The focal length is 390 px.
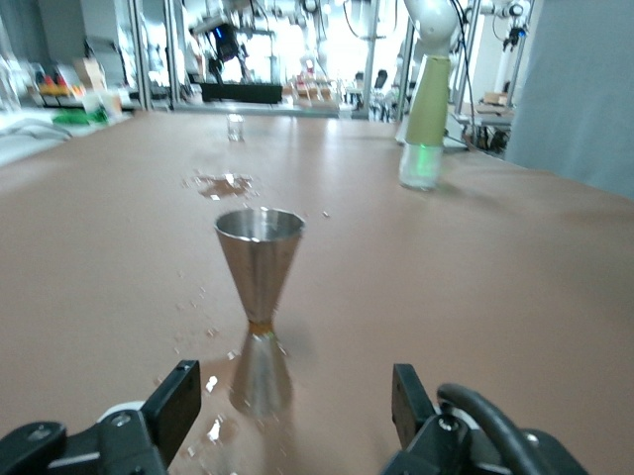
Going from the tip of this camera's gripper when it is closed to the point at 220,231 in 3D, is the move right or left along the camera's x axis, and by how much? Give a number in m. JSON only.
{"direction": "left", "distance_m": 0.039}

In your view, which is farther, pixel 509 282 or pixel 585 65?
pixel 585 65

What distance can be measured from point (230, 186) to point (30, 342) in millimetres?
436

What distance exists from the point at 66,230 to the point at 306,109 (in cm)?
210.2

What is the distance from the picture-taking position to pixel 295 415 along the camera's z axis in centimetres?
23.2

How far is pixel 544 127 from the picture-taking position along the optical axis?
1747 mm

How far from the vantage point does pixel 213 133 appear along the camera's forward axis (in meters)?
1.23

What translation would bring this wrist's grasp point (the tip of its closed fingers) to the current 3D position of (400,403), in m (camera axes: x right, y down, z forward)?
(0.039, -0.005, -0.028)

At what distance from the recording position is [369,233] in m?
0.51

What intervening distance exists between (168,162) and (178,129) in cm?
52.2

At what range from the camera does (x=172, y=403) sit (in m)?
0.13

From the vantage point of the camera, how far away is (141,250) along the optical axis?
1.397ft

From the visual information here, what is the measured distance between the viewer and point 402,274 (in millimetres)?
408

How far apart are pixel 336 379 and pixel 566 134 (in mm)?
1810

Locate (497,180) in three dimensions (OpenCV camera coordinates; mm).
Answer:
(387, -133, 833)

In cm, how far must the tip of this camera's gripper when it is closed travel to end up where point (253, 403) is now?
8.9

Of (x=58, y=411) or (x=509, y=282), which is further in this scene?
(x=509, y=282)

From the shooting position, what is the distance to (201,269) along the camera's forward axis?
1.288 ft

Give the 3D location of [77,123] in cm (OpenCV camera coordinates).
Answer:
(-82.4, -40.4, 129.4)

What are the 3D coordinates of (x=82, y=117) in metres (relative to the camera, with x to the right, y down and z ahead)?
(-0.815, -0.428, 1.307)

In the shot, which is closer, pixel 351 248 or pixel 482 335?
pixel 482 335

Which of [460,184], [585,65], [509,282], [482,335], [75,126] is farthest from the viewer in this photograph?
[585,65]

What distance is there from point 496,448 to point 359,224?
1.475 ft

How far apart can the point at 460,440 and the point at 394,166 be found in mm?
853

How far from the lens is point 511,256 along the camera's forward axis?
464mm

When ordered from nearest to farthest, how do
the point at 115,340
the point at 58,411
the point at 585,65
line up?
the point at 58,411 < the point at 115,340 < the point at 585,65

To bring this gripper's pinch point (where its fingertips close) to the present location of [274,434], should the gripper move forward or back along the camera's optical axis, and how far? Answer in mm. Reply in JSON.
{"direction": "forward", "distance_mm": 55}
